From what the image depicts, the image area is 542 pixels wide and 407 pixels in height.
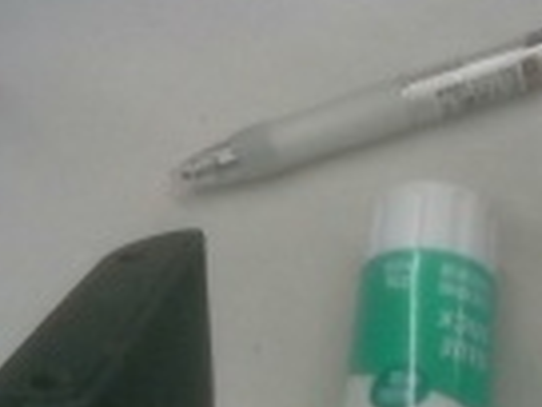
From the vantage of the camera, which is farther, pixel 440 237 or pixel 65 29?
pixel 65 29

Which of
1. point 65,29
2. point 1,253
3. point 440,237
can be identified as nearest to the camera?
point 440,237

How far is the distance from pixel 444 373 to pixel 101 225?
95mm

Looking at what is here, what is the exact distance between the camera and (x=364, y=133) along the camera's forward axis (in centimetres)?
18.6

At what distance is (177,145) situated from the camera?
0.677 ft

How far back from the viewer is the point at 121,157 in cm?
20.9

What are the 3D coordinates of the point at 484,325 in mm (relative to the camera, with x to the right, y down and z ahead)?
(36, 20, 142)

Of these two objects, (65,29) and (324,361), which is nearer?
(324,361)

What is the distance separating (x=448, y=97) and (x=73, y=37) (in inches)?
4.11

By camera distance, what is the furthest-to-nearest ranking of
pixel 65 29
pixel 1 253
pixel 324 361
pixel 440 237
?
pixel 65 29 → pixel 1 253 → pixel 324 361 → pixel 440 237

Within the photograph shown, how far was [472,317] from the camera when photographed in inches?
5.50

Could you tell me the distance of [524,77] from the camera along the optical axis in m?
0.181

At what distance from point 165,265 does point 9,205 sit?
0.418 ft

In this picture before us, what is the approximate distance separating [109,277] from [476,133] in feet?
0.376

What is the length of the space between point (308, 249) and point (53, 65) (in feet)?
0.302

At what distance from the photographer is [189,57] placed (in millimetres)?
220

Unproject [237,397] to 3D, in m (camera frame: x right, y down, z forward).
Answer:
(-0.006, 0.037, 0.168)

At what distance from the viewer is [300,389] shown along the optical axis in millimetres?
165

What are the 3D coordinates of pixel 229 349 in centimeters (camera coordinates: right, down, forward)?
(-0.8, 2.9, 17.4)

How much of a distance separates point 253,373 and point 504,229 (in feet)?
0.189

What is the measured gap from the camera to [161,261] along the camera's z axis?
0.306 ft

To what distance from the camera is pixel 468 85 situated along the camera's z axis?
0.183 meters
